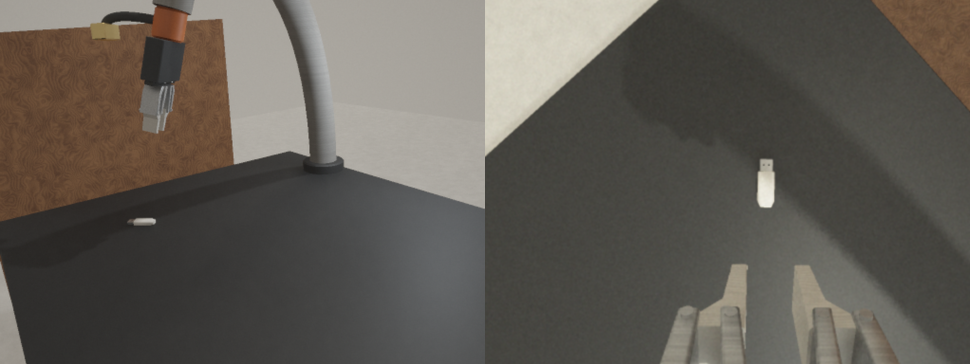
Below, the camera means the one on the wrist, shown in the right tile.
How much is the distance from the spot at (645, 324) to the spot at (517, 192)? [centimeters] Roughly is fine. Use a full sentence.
The Euclidean distance from the spot at (645, 324) to the spot at (517, 192) measures 19 centimeters.
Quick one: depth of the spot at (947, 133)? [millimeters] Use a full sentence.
The camera sees the spot at (947, 133) at a depth of 268 millimeters.
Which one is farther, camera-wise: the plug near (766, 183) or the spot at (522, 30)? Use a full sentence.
In this photo, of the plug near (766, 183) and the spot at (522, 30), the more distant one is the spot at (522, 30).
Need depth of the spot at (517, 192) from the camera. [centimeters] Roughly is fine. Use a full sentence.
The spot at (517, 192) appears at a camera distance of 34 centimeters.
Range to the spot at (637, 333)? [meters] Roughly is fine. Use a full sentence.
The z-distance from the camera to the spot at (637, 333) is 0.33 meters.
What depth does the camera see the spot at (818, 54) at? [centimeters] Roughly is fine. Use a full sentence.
From the lens, the spot at (818, 54) is about 28 centimeters away.
